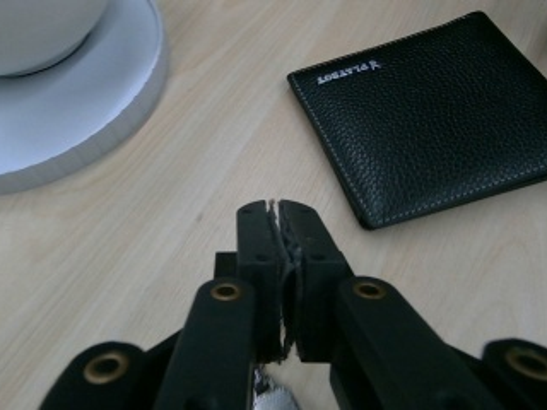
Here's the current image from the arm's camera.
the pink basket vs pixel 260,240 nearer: Not in view
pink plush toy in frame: False
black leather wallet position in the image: 445,110
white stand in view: True
